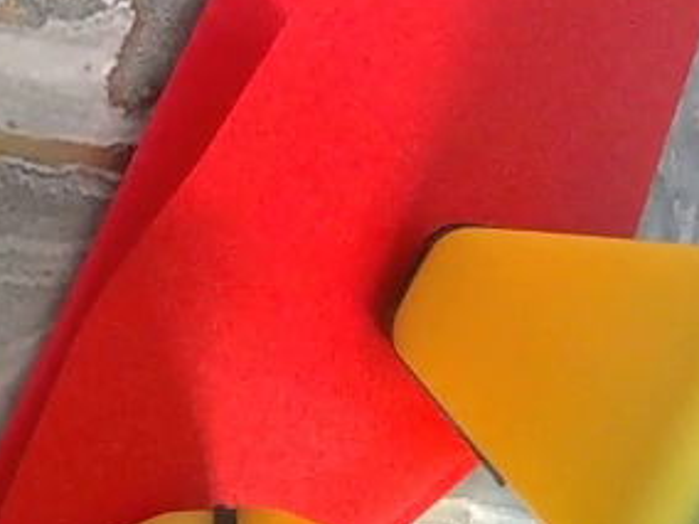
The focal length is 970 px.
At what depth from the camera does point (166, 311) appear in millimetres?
88

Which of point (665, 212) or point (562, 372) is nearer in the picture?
point (562, 372)

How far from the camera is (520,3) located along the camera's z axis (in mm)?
122

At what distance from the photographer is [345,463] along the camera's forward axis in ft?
0.367

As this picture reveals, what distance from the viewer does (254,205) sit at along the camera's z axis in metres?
0.094

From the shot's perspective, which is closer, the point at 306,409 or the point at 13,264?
the point at 13,264

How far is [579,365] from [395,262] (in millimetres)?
26

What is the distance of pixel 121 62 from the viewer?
79mm

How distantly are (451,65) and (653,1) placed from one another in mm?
51

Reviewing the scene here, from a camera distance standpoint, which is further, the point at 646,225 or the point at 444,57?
the point at 646,225

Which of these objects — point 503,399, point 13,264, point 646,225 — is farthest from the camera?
point 646,225

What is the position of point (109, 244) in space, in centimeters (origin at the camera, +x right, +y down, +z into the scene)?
(-2.1, -0.1, 8.1)

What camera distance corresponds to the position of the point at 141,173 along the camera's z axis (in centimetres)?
8.3

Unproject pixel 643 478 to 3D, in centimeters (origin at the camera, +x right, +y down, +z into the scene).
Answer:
(2.5, 1.8, 8.7)

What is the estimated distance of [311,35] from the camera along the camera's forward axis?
95 mm

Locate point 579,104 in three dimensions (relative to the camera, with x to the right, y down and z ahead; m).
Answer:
(0.031, -0.022, 0.137)

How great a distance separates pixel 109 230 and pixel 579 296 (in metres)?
0.045

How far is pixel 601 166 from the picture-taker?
0.146 meters

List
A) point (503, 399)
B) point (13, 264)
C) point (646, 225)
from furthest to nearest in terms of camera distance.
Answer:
point (646, 225) > point (503, 399) > point (13, 264)

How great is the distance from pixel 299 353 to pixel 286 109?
0.084 feet

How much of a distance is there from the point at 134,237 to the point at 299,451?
0.034 metres

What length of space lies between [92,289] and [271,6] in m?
0.032

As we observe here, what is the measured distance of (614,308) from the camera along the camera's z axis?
3.70 inches
